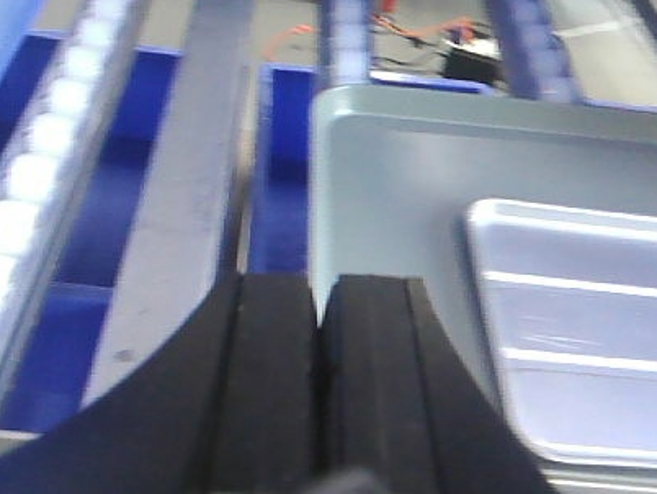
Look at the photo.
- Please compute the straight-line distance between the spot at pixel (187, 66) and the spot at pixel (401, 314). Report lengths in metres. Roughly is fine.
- 0.40 m.
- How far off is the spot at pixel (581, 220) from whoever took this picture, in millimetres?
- 421 mm.
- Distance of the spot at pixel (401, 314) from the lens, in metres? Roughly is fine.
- 0.10 m.
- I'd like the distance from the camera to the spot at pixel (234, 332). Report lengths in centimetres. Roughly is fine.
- 10 cm.
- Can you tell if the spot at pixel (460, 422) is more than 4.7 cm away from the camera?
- Yep.
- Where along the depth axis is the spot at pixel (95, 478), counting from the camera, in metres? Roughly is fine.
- 0.07 m.
